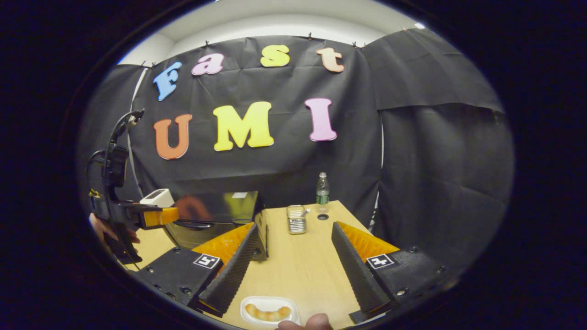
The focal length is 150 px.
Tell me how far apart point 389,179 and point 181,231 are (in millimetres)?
1196

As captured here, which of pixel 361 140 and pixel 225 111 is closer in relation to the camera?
pixel 225 111

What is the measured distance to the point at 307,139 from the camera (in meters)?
0.842

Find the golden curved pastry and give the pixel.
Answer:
(268,314)

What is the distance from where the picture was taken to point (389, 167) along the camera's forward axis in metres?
0.898

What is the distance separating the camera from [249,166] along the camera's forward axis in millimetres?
812

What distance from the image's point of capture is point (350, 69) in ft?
2.733

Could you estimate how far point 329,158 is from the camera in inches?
35.03

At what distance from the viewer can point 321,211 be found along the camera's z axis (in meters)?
0.657

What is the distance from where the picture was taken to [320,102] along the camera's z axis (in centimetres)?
82.8

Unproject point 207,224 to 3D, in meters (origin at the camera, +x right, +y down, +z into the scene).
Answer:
(-0.226, 0.165, 0.308)

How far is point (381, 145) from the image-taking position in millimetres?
953

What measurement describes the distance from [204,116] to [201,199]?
0.592m

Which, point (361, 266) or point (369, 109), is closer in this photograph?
point (361, 266)

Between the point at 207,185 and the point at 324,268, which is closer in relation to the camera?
the point at 324,268

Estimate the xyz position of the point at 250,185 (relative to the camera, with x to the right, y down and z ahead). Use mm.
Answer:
(-256, 111, 817)

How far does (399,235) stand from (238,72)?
1.688 m

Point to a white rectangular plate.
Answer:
(251,302)

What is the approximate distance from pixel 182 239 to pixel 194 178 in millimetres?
549
